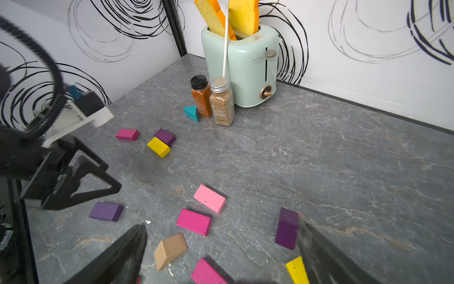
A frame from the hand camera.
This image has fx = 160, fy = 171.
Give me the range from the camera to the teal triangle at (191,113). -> 45.3 cm from the camera.
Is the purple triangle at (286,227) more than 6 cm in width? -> no
